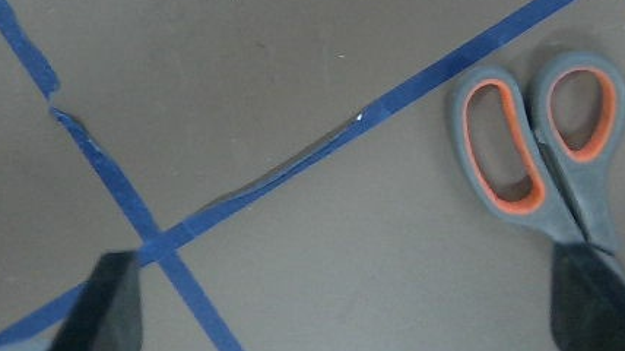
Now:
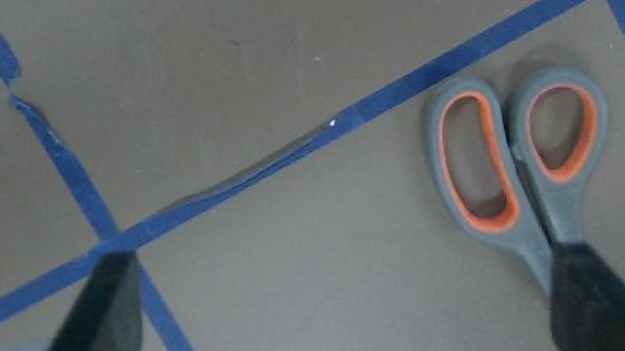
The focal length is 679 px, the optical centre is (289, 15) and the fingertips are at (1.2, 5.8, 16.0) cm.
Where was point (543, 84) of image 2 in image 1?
[562, 68]
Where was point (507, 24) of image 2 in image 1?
[523, 12]
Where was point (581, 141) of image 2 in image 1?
[602, 122]
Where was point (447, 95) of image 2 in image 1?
[469, 84]
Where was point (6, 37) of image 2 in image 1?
[44, 52]
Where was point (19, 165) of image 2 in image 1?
[63, 175]
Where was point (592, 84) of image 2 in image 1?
[609, 66]
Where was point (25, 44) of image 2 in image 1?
[62, 58]
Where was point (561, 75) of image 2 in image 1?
[579, 59]
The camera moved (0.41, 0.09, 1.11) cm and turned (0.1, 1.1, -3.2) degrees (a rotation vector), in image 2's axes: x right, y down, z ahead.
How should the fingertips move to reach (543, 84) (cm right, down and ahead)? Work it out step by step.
In image 1: (562, 68)
Lens distortion: small
Without the rotation = (562, 68) rotated by (-0.1, -1.1, 3.2) degrees = (544, 83)
Disparity in x = 544 − 543 = 1 px, too small to triangulate
Depth by eye ≈ 27.9 cm
Right of the camera = (x − centre x) × depth ÷ focal length = (543 − 289) × 27.9 ÷ 679 = 10.4 cm
Down from the camera = (y − centre y) × depth ÷ focal length = (84 − 15) × 27.9 ÷ 679 = 2.8 cm
Offset = (right, down, depth) − fingertips = (10.4, 2.8, 27.9) − (1.2, 5.8, 16.0) = (9.2, -3.0, 11.9) cm
Is that point where the fingertips would close? no
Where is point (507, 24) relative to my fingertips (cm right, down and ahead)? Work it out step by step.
In image 1: (523, 12)
Lens distortion: small
Without the rotation = (523, 12) rotated by (-0.1, -1.1, 3.2) degrees = (508, 26)
Disparity in y = 26 − 24 = 2 px, too small to triangulate
Depth by eye ≈ 28.6 cm
Right of the camera = (x − centre x) × depth ÷ focal length = (507 − 289) × 28.6 ÷ 679 = 9.2 cm
Down from the camera = (y − centre y) × depth ÷ focal length = (24 − 15) × 28.6 ÷ 679 = 0.4 cm
Offset = (right, down, depth) − fingertips = (9.2, 0.4, 28.6) − (1.2, 5.8, 16.0) = (8.0, -5.4, 12.6) cm
Is that point where the fingertips would close? no
